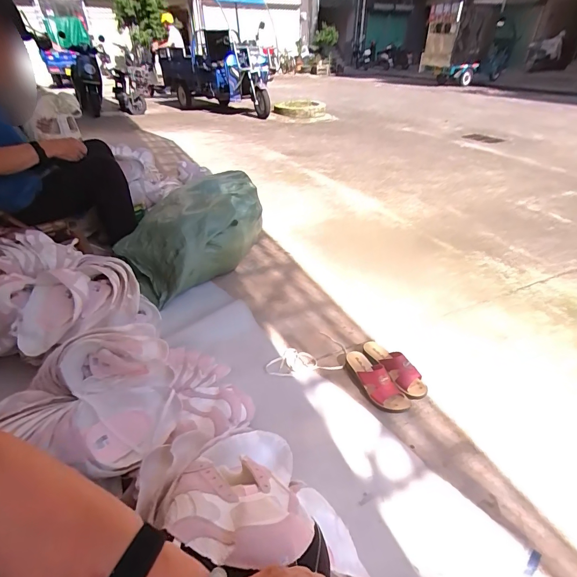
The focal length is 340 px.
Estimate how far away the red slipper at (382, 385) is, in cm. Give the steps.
Edge pixels: (350, 351), (398, 412)
Physical span across the view ≈ 22.0 cm
Apparent span = √((398 - 350)² + (412 - 351)²) = 78 px
Depth = focal length × physical span / apparent span = 340 × 22.0 / 78 = 95.9 cm
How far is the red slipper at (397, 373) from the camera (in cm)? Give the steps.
Edge pixels: (371, 341), (425, 396)
Physical span across the view ≈ 23.2 cm
Apparent span = √((425 - 371)² + (396 - 341)²) = 77 px
Depth = focal length × physical span / apparent span = 340 × 23.2 / 77 = 102.4 cm
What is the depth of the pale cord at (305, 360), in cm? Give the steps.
Edge pixels: (268, 362), (346, 352)
Physical span across the view ≈ 24.7 cm
Apparent span = √((346 - 268)² + (362 - 352)²) = 79 px
Depth = focal length × physical span / apparent span = 340 × 24.7 / 79 = 106.3 cm
